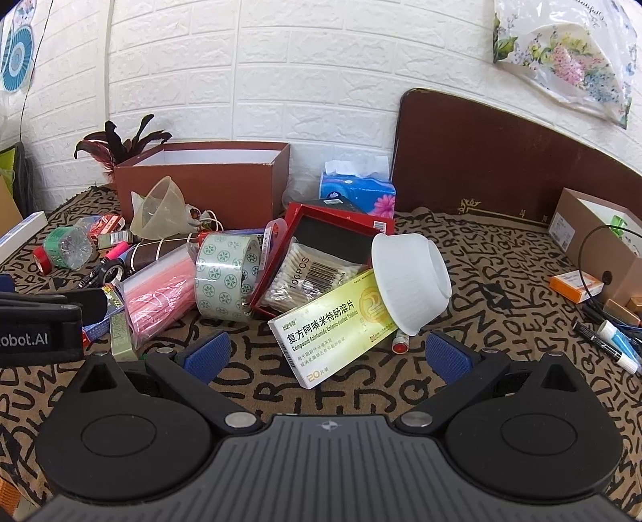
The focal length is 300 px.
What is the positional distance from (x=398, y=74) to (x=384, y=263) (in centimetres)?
40.7

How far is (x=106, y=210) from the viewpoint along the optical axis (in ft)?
1.573

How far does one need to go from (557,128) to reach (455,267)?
0.463 meters

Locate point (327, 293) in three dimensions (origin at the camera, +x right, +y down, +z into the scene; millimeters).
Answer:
(-2, 29, 265)

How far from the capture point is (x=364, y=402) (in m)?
0.236

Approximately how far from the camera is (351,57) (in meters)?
0.459

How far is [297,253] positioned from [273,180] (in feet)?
0.526

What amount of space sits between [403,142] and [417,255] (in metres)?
0.342

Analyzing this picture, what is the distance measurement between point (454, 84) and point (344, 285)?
1.556 feet

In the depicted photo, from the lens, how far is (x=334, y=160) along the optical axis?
0.546 m

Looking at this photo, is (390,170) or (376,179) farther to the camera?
(390,170)

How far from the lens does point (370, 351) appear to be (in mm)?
288

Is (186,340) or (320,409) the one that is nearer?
(320,409)

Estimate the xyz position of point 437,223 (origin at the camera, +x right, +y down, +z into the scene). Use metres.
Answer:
(0.199, -0.069, 0.529)

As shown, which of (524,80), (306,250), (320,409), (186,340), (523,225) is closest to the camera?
(320,409)

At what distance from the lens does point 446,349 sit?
0.357ft

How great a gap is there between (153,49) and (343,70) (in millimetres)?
401

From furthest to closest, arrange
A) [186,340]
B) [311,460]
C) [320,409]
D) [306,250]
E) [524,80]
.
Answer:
1. [524,80]
2. [306,250]
3. [186,340]
4. [320,409]
5. [311,460]

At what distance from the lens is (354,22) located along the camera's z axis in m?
0.419

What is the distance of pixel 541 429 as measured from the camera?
44 mm

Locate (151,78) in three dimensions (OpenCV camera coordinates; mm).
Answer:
(-373, -379, 461)

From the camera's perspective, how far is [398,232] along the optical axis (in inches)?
19.56

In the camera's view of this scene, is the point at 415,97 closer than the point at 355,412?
No
